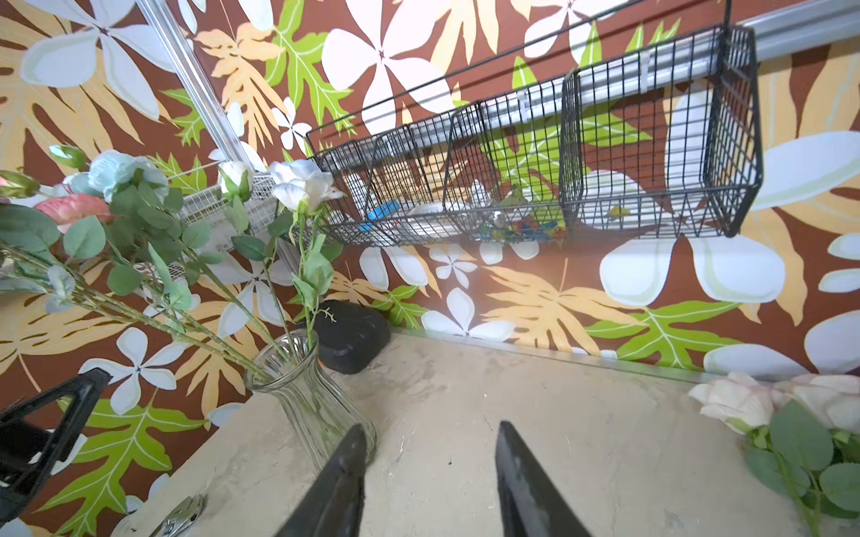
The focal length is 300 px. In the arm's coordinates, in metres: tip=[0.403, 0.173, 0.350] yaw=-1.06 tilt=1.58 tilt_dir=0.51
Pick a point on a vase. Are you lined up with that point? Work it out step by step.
Vase: at (320, 409)
Where the gripper would land if lowered vertically: below the picture
Gap right in the picture ~ -0.215 m
Gap up in the picture ~ 0.225 m
Picture right, in the arm's axes = (cos(yaw), sin(yaw)) = (cos(-1.06), sin(-1.06)) = (0.489, -0.872)
Picture up, in the arm's axes = (-sin(yaw), cos(yaw)) = (0.872, 0.489)
Move = gap right * picture right + gap up * picture up = -0.215 * (0.489, -0.872) + 0.225 * (0.872, 0.489) = (0.091, 0.298) m
Target = tip + move = (0.403, 0.173) + (0.091, 0.298) = (0.494, 0.471) m
Length of the move = sqrt(0.091**2 + 0.298**2) = 0.312 m
Lined up (within 0.02 m)? 0.312 >= 0.02, so no
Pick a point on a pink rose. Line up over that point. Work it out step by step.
Pink rose: at (70, 207)
Where the gripper would land if lowered vertically: below the picture
Gap right in the picture ~ -0.341 m
Gap up in the picture ~ 0.226 m
Picture right, in the arm's axes = (cos(yaw), sin(yaw)) = (cos(-1.06), sin(-1.06)) = (0.489, -0.872)
Picture up, in the arm's axes = (-sin(yaw), cos(yaw)) = (0.872, 0.489)
Move = gap right * picture right + gap up * picture up = -0.341 * (0.489, -0.872) + 0.226 * (0.872, 0.489) = (0.030, 0.408) m
Target = tip + move = (0.403, 0.173) + (0.030, 0.408) = (0.433, 0.581) m
Length of the move = sqrt(0.030**2 + 0.408**2) = 0.409 m
Already lined up (within 0.02 m)? 0.409 >= 0.02, so no
